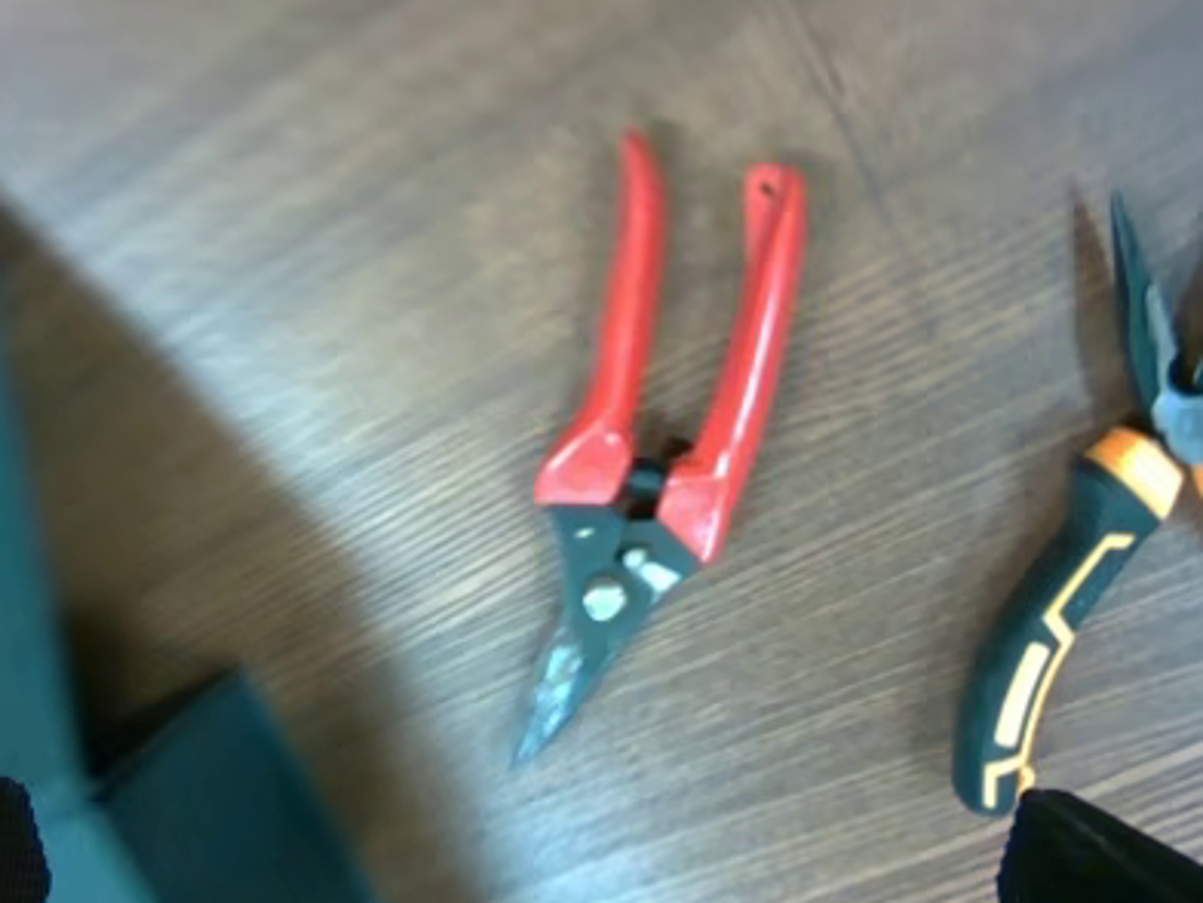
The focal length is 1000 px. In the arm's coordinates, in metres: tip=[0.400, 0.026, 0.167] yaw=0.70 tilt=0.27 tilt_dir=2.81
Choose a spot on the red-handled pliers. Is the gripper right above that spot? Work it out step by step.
Red-handled pliers: pixel (639, 511)
Where the gripper would land: (617, 479)
Offset right in the picture ≈ 0.006 m
Offset up in the picture ≈ -0.009 m
Picture right, in the arm's axes = (cos(yaw), sin(yaw)) = (cos(0.70), sin(0.70)) = (0.765, 0.644)
Picture up, in the arm's axes = (-sin(yaw), cos(yaw)) = (-0.644, 0.765)
Move = offset right × picture right + offset up × picture up = 0.006 × (0.765, 0.644) + (-0.009) × (-0.644, 0.765) = (0.010, -0.003) m
Target = tip + move = (0.400, 0.026) + (0.010, -0.003) = (0.410, 0.023) m
Length of the move = √(0.010² + (-0.003)²) = 0.010 m
Lined up (within 0.02 m)? 0.010 < 0.02, so yes
